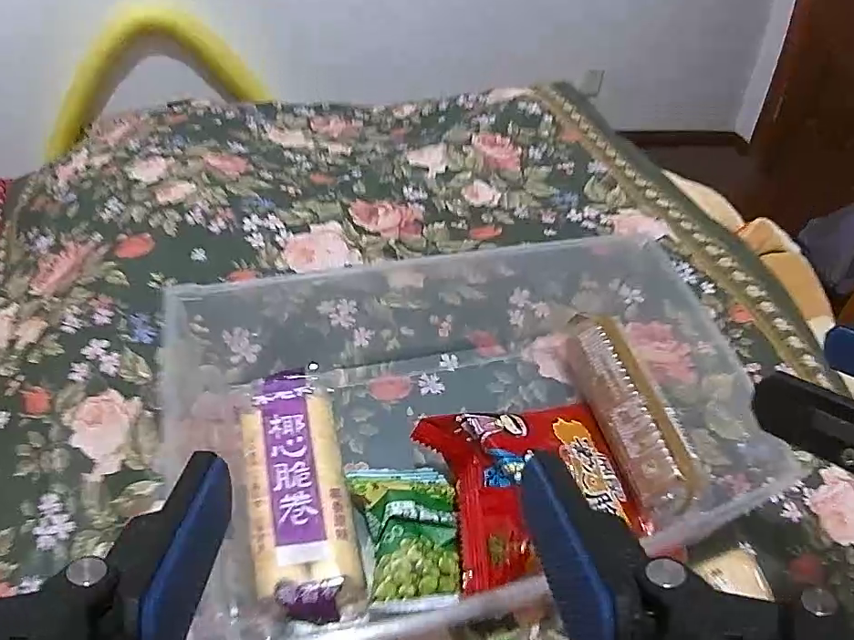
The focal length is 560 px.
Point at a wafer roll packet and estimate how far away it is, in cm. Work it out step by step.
Location: (298, 511)
Opposite edges: (246, 506), (347, 493)
Size in pixels = √((347 - 246)² + (506 - 493)²) = 102 px
Real size ≈ 4.3 cm
Depth = focal length · real size / size in pixels = 560 · 4.3 / 102 = 23.6 cm
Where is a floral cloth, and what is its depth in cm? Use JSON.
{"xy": [30, 459], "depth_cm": 24.9}
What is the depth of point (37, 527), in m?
0.23
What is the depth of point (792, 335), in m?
0.32
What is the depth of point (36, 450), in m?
0.25
